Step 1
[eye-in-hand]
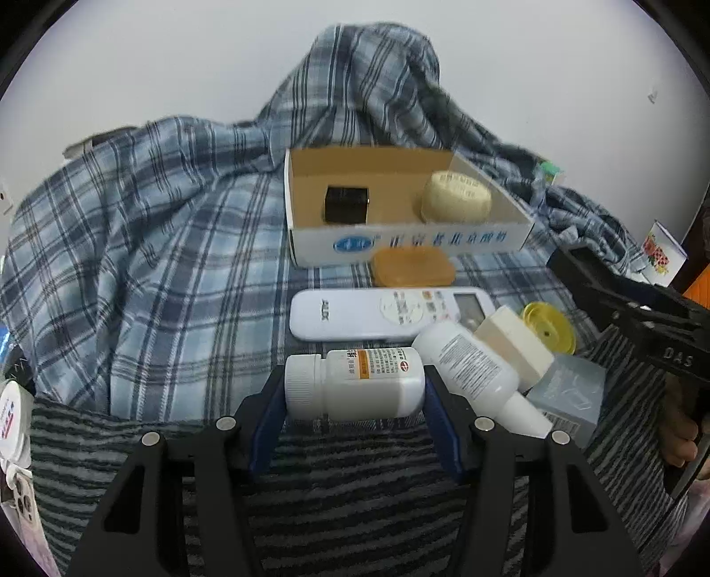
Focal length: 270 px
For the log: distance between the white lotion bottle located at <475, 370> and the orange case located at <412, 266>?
Approximately 0.105 m.
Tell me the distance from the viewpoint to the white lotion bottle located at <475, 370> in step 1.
Approximately 0.120 m.
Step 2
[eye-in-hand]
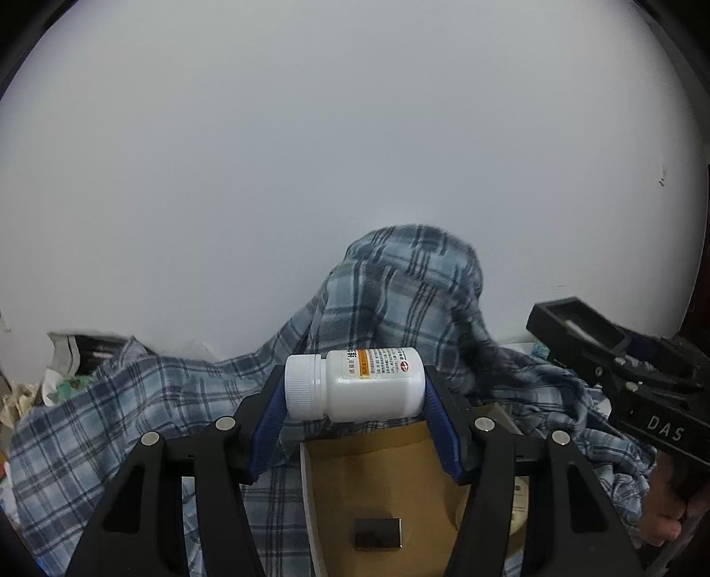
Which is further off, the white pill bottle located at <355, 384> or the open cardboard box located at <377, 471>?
The open cardboard box.
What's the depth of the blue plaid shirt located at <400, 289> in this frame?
Approximately 0.232 m.
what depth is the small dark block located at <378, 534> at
Approximately 0.169 m.
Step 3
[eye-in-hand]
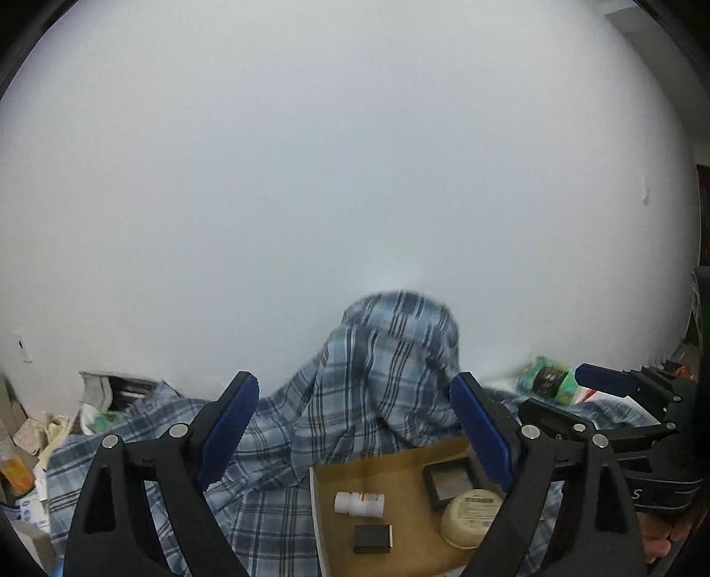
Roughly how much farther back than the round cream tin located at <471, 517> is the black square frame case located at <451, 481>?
Approximately 0.084 m.
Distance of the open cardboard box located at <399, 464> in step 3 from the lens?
Approximately 0.322 m.
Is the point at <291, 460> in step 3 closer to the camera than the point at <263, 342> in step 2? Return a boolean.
True
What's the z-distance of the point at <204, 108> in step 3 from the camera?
Approximately 0.300 m.
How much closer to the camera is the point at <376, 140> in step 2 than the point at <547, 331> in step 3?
0.241 m.
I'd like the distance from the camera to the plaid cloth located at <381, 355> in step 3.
Approximately 0.300 m.
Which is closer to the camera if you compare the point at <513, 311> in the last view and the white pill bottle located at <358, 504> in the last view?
The white pill bottle located at <358, 504> in the last view.
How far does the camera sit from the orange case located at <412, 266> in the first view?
Approximately 0.205 m.
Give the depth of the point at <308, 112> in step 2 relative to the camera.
Approximately 0.269 m.
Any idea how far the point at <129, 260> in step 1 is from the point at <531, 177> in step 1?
Approximately 0.508 m.
